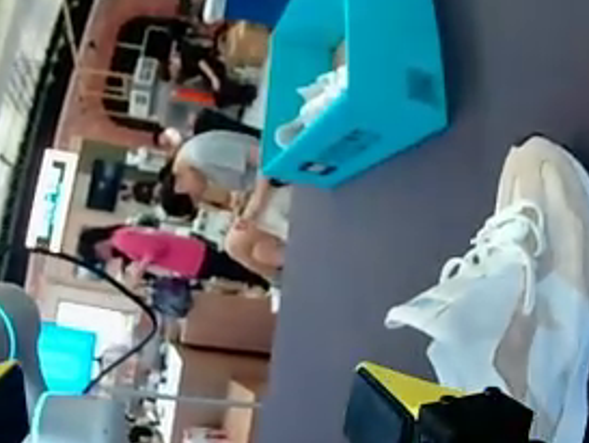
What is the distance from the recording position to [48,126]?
19.967 ft

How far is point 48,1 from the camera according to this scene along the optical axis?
565.5 cm

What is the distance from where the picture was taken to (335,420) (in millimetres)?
660

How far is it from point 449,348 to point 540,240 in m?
0.104

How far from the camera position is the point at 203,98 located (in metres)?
5.128

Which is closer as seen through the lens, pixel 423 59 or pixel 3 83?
pixel 423 59

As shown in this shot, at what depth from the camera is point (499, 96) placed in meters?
0.437

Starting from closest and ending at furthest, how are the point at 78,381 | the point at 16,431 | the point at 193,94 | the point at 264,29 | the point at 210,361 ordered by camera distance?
the point at 16,431, the point at 78,381, the point at 210,361, the point at 264,29, the point at 193,94

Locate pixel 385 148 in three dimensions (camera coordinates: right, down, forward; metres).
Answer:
(0.128, -0.099, 0.620)

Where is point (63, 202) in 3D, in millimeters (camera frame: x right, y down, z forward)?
(-3407, -279, 6135)

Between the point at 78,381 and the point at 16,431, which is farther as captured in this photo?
the point at 78,381

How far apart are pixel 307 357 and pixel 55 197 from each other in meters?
6.395

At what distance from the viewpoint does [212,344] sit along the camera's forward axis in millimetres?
3099

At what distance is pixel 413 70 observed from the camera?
0.517 meters

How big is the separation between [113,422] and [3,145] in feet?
22.483

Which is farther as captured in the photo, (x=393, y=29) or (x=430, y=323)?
(x=393, y=29)

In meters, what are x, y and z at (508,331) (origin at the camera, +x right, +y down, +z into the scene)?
(0.138, 0.068, 0.260)

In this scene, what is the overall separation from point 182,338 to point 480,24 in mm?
2968

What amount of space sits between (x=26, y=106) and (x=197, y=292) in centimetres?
490.4

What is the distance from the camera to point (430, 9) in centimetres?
55.1

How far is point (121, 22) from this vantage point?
20.978 feet

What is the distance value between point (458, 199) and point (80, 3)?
7319mm

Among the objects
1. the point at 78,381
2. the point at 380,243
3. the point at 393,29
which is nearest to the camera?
the point at 393,29
